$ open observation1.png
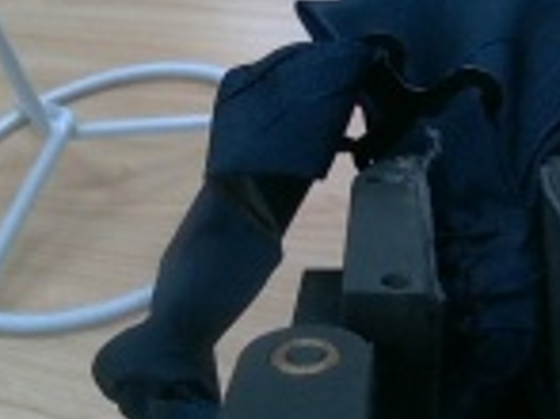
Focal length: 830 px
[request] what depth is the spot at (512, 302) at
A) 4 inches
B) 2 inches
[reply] A
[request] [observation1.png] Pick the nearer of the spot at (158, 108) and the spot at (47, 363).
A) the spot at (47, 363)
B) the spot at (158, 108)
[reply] A
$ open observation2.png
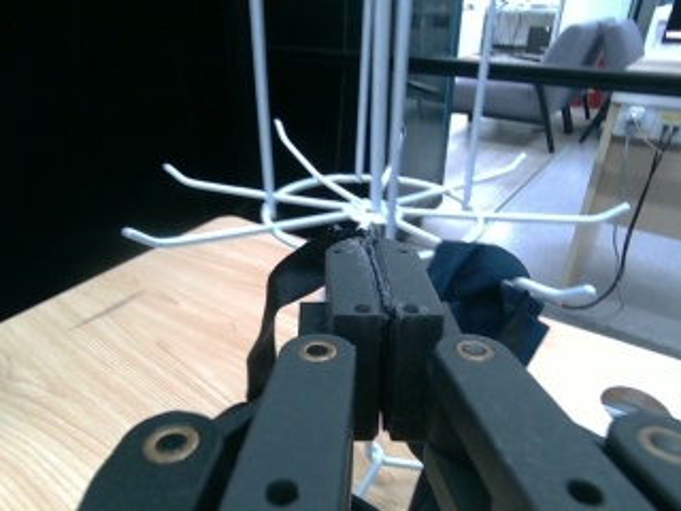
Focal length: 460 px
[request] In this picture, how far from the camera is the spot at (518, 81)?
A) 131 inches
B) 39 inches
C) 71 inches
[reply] B
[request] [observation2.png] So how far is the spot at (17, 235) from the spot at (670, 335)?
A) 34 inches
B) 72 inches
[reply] B
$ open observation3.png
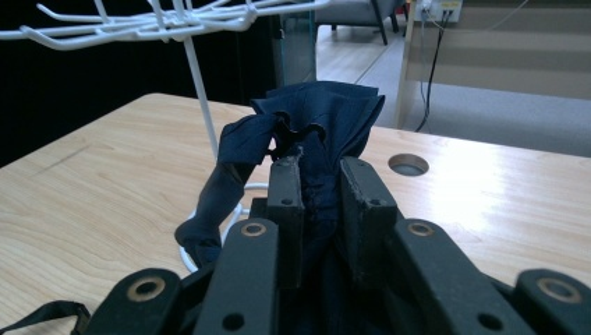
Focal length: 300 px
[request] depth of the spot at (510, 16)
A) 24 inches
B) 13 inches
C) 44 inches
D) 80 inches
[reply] C
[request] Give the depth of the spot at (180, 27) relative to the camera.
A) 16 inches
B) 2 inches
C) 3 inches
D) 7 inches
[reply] D
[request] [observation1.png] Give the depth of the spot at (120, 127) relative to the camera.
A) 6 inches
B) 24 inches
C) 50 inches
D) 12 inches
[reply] D
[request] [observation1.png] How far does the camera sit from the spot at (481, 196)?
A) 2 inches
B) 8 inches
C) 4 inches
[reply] C
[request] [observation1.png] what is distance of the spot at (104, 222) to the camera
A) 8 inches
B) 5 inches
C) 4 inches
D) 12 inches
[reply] D
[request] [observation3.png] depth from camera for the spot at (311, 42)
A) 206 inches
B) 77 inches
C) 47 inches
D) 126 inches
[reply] B
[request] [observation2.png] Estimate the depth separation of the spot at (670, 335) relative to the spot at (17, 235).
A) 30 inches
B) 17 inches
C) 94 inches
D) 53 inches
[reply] B
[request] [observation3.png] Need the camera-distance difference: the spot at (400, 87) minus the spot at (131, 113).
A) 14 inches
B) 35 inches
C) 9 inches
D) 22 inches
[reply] B
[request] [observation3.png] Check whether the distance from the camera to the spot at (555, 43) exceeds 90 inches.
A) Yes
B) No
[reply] B
